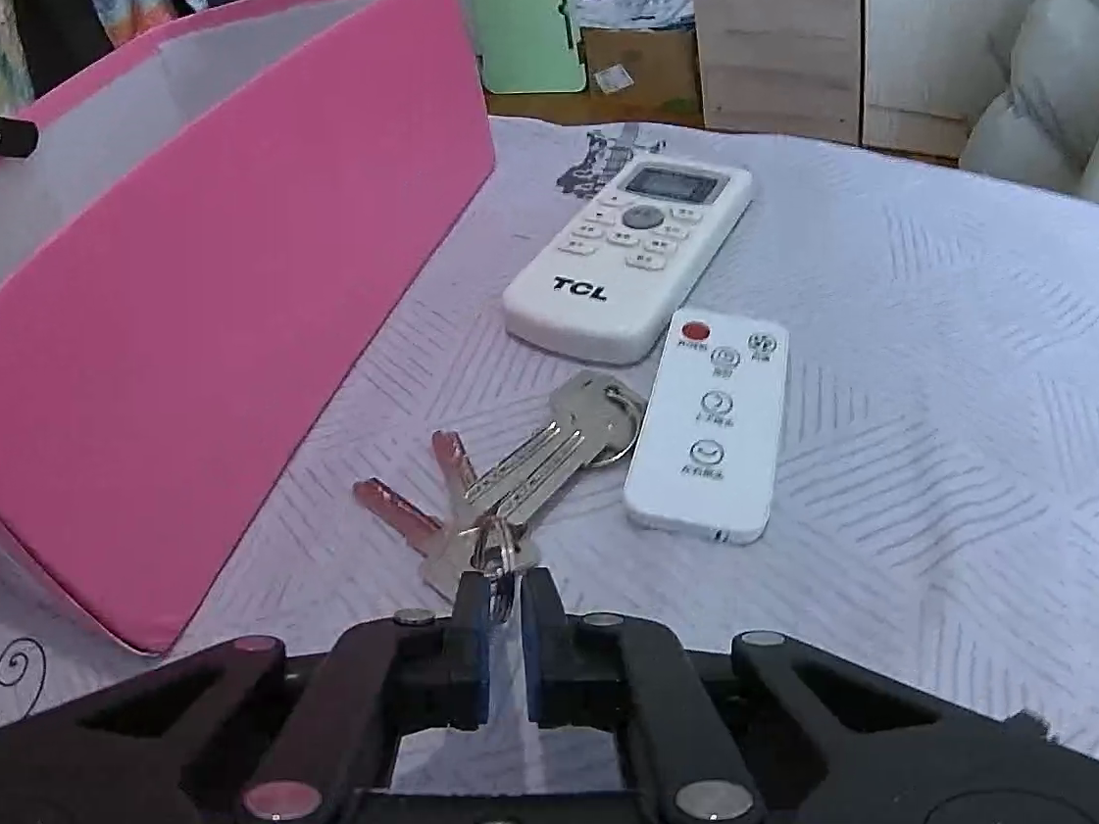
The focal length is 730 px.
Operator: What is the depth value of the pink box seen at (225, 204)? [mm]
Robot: 186 mm
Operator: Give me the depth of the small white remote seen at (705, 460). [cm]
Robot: 19.4 cm
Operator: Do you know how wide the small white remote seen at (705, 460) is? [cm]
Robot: 4.0 cm
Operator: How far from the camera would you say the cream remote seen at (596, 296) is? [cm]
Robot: 24.1 cm
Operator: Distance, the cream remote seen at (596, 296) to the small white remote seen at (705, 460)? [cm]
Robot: 7.4 cm
